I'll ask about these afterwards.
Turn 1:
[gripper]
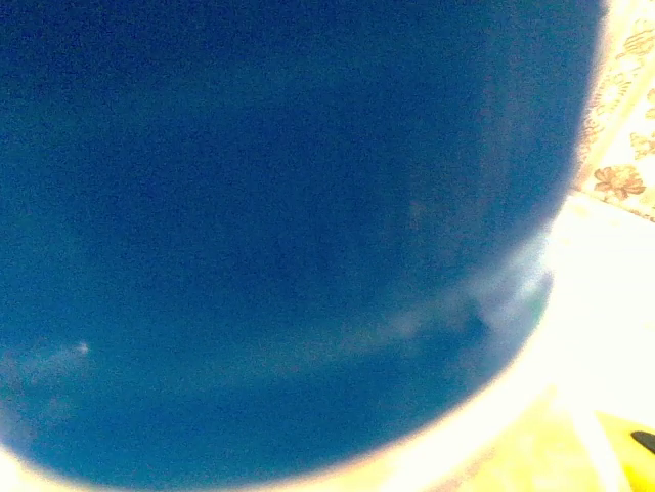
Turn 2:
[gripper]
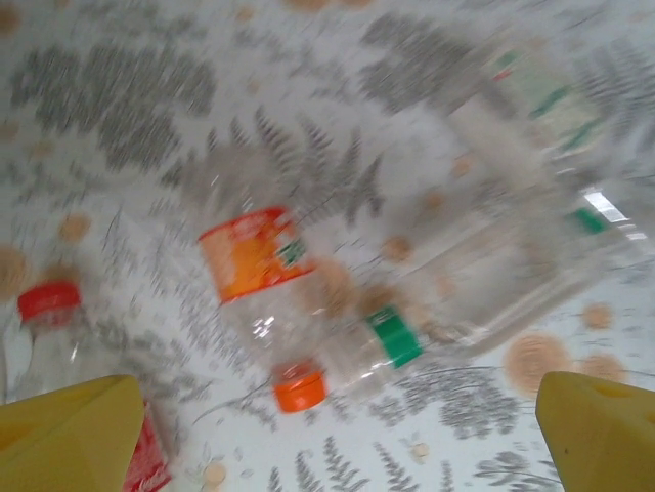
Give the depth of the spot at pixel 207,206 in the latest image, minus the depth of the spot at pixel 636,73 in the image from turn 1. -206 millimetres.
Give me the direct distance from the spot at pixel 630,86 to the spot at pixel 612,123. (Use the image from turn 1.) 55 millimetres.
